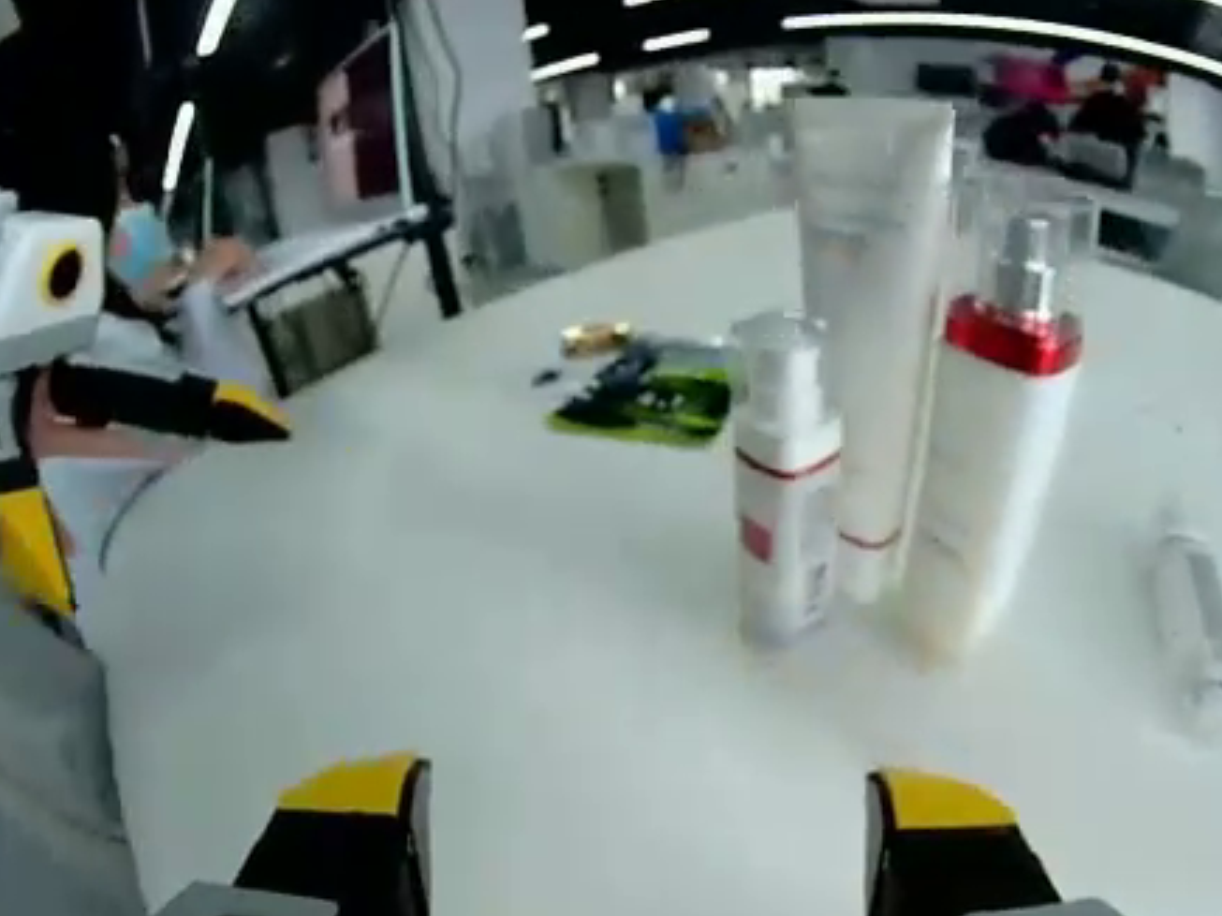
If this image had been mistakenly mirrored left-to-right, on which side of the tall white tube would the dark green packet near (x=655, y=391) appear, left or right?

Right

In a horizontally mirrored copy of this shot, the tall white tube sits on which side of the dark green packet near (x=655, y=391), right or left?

Left

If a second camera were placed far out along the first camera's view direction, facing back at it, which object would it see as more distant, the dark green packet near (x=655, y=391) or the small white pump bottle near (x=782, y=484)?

The small white pump bottle

